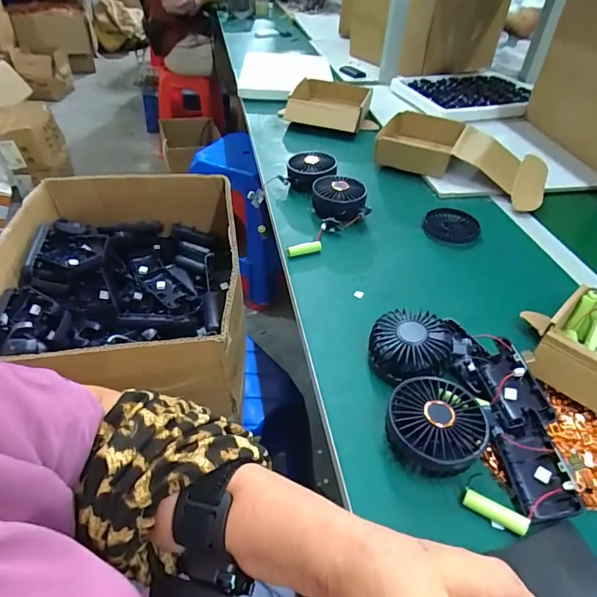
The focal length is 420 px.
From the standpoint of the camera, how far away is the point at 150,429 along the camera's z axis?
0.891ft

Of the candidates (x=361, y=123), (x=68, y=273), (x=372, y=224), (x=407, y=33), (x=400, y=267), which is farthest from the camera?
(x=407, y=33)

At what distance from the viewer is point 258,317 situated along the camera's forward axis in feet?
4.857

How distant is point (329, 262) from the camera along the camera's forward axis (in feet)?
1.977

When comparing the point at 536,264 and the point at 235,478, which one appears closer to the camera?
the point at 235,478

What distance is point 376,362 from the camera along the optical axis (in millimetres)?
458

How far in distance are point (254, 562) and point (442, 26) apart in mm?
1270

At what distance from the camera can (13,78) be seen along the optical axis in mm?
2019

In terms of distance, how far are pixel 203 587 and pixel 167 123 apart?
2.207 m

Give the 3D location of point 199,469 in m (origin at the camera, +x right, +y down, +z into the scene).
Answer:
(-0.060, 0.103, 0.255)

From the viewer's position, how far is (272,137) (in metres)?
0.921

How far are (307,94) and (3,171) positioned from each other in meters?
1.302

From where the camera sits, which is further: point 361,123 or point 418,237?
point 361,123

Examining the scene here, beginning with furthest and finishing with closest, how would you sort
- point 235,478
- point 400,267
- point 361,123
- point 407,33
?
1. point 407,33
2. point 361,123
3. point 400,267
4. point 235,478

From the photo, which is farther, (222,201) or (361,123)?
(361,123)

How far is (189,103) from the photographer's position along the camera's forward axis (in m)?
2.193

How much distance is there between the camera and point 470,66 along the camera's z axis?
1228mm

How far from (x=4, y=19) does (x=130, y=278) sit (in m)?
2.402

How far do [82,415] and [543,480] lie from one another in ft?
1.218

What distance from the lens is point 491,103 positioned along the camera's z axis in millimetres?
1006

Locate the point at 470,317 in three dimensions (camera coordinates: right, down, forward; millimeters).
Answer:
(221, 24, 542)

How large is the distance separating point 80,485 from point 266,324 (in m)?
1.173

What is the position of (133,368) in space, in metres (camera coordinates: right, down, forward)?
(-0.156, 0.066, 0.401)
